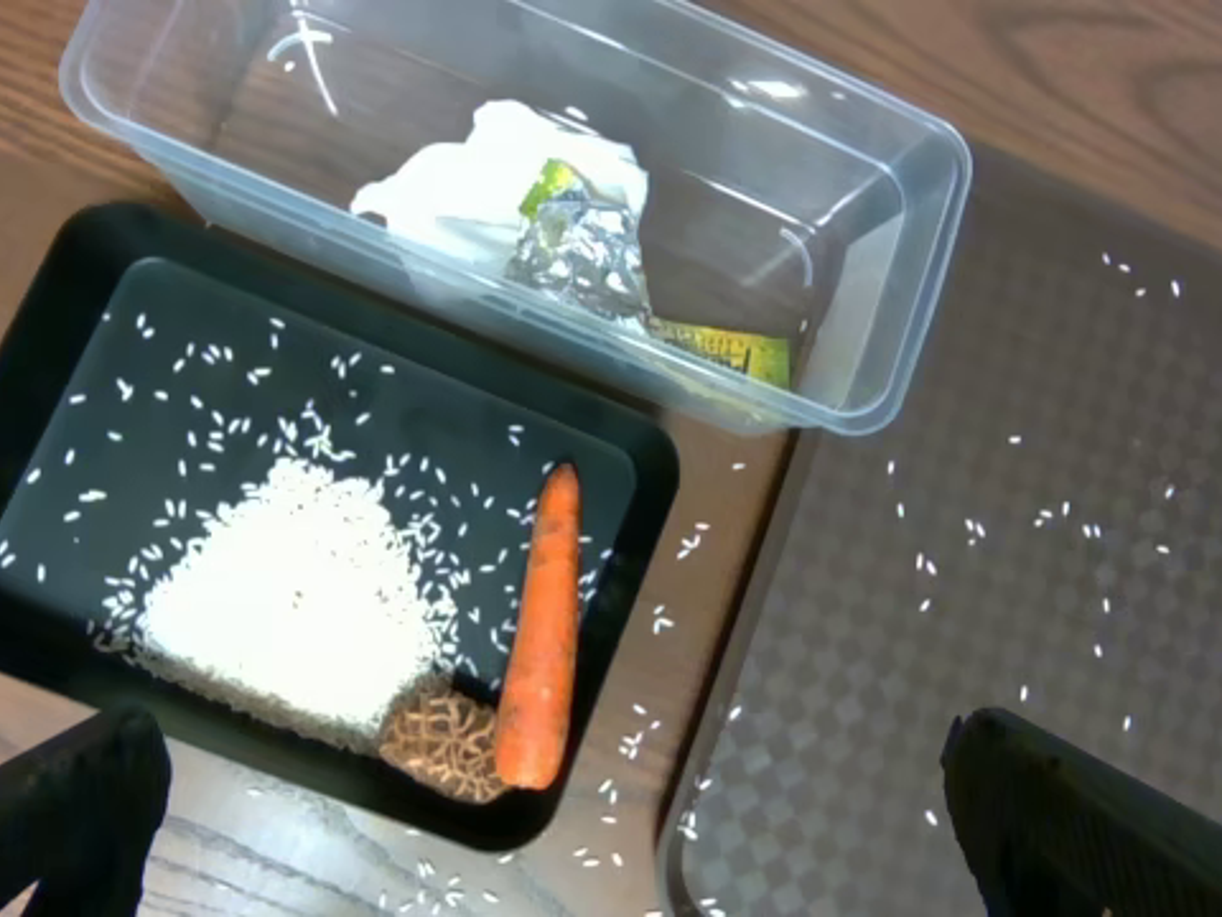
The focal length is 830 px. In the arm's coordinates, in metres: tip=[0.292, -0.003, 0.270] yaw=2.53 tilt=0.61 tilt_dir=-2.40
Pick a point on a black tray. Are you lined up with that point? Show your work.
Black tray: pixel (131, 266)
Spot straight below the gripper: (468, 619)
Error right in the image ≈ -0.153 m
Error up in the image ≈ 0.153 m
Image right, in the arm's axes = (cos(yaw), sin(yaw)) = (cos(2.53), sin(2.53)) = (-0.819, 0.574)
Image up, in the arm's axes = (-sin(yaw), cos(yaw)) = (-0.574, -0.819)
Move = error right · image right + error up · image up = -0.153 · (-0.819, 0.574) + 0.153 · (-0.574, -0.819) = (0.037, -0.213) m
Goal = tip + move = (0.292, -0.003) + (0.037, -0.213) = (0.329, -0.216) m
Length of the move = √(0.037² + (-0.213)²) = 0.216 m
Lined up (within 0.02 m)? 0.216 ≥ 0.02, so no
